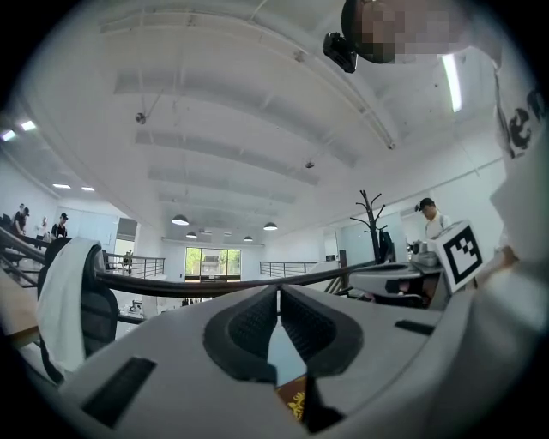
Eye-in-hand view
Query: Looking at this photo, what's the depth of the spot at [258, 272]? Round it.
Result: 22 ft
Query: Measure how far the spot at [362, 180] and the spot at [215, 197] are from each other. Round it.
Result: 16 ft
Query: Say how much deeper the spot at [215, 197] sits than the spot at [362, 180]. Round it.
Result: 5 ft
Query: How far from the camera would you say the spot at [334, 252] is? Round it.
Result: 16 ft
